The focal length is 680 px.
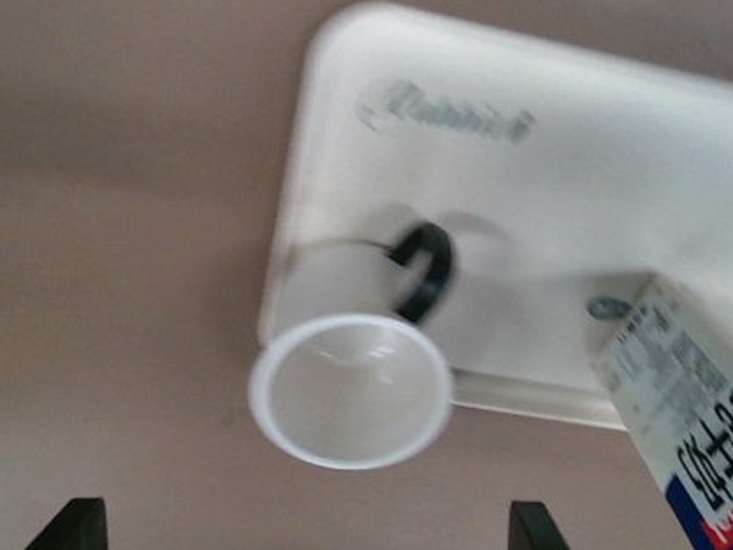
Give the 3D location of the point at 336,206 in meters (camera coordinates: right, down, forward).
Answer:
(-0.016, -0.037, 0.370)

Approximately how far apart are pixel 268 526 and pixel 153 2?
1.178 feet

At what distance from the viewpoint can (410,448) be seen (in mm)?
336

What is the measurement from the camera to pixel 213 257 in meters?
0.385

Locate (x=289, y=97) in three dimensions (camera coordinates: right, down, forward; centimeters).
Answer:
(-3.9, -8.9, 34.2)

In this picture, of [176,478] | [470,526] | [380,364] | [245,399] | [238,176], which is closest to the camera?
[238,176]

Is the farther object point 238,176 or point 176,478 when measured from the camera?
point 176,478

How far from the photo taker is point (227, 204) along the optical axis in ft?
1.211

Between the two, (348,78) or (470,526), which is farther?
(470,526)

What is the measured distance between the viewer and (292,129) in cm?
35.0

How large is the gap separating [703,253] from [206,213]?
0.282 metres

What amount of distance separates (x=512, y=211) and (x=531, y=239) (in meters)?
0.022

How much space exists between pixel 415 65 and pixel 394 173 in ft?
0.186

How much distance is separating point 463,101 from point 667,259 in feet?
0.506

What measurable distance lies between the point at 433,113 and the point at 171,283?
0.176 meters

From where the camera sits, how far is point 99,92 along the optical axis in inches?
13.25

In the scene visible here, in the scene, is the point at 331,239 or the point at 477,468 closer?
the point at 331,239

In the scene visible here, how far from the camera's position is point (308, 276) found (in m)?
0.356

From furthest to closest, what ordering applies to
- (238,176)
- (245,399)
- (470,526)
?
(470,526) → (245,399) → (238,176)

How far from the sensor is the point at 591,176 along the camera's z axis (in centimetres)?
36.6

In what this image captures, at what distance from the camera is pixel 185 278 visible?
1.281 ft

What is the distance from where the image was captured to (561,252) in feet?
1.275

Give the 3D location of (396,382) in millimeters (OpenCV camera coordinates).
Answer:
(16, 58, 369)
